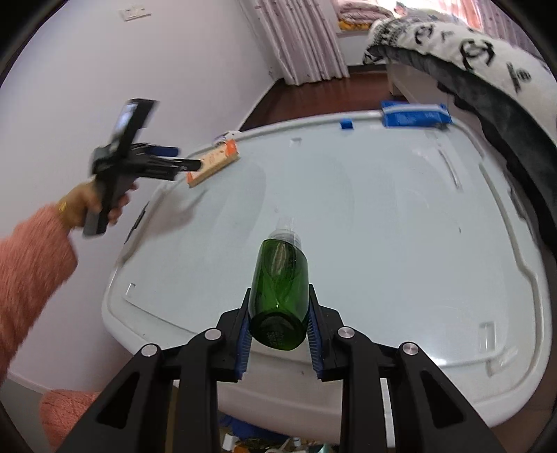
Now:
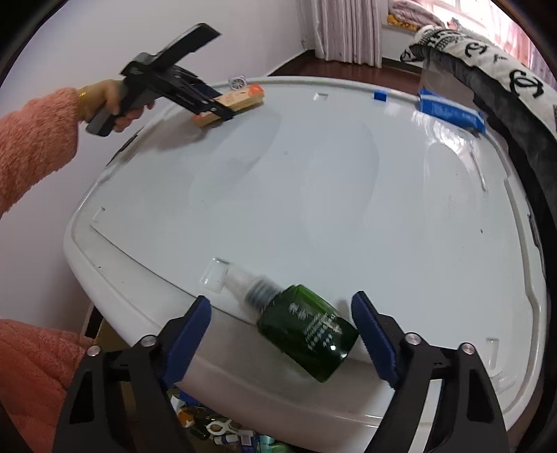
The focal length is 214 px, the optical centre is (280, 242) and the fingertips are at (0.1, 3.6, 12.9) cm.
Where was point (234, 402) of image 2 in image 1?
[271, 416]
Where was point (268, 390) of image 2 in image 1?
[296, 402]
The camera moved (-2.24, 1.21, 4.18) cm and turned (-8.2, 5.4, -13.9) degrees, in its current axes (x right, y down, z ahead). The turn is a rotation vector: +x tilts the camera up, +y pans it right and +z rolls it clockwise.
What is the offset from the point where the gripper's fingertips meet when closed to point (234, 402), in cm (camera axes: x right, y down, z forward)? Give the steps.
In image 1: (271, 416)
Lens distortion: too large to triangulate
Depth by eye: about 11.0 cm
Right of the camera: about -3.0 cm
Down from the camera: about 10.6 cm
From the fingertips = (right, down, depth) - fingertips = (-3.0, 10.6, 11.0) - (0.1, 3.6, 12.9) = (-3.1, 7.0, -1.9) cm
Between the fingers? no
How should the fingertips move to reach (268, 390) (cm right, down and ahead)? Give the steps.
In image 1: (296, 402)
Lens distortion: too large to triangulate
Depth by eye: about 11.3 cm
Right of the camera: about -0.8 cm
Down from the camera: about 9.5 cm
From the fingertips = (right, down, depth) - fingertips = (-0.8, 9.5, 11.3) - (0.1, 3.6, 12.9) = (-0.9, 5.9, -1.6) cm
Between the fingers? no
